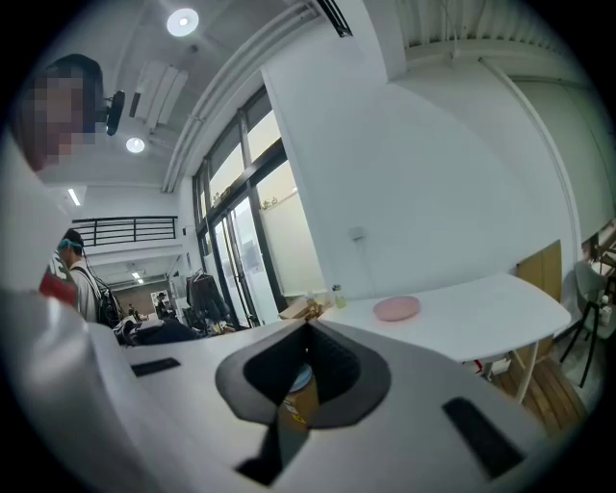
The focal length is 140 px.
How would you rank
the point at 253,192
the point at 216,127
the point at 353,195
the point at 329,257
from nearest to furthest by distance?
the point at 353,195 < the point at 329,257 < the point at 253,192 < the point at 216,127

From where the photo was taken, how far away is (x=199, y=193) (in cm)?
351.8

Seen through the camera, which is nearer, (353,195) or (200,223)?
(353,195)

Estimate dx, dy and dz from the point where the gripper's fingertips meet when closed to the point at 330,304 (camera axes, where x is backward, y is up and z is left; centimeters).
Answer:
(-104.5, -43.3, -19.1)

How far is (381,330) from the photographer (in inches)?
22.38

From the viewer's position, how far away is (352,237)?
3.395 ft

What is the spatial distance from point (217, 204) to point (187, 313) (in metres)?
2.859

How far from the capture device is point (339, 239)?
111.9cm

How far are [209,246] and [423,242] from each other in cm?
399.8

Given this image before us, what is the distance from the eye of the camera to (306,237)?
1.640 meters

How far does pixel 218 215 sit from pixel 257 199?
4.214 feet

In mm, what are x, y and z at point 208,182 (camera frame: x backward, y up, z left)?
(-3113, 1639, 2563)

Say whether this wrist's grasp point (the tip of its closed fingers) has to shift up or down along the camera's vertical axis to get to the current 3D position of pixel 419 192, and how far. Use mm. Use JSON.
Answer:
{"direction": "up", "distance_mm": 411}

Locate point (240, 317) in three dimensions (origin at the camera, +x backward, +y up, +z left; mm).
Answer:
(-2593, -1426, 1372)

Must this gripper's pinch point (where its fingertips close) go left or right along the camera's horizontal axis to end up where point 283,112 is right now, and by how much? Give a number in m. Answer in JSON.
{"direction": "left", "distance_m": 0.283}

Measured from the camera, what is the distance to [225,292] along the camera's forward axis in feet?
8.879

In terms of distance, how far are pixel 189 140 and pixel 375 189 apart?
4785mm

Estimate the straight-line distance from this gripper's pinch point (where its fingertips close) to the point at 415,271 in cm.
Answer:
103.4

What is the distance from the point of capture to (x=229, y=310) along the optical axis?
250.6 cm

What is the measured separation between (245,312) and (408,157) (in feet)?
9.869

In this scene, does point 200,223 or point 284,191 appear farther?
point 200,223

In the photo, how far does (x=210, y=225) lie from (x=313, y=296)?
3084 millimetres

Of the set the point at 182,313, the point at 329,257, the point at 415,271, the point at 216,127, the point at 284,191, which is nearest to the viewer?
the point at 415,271

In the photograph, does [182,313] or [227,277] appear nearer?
[227,277]

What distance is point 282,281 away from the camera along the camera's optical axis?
1908mm

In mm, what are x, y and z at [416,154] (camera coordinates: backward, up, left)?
(-757, 628, -736)

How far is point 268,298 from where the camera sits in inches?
81.53
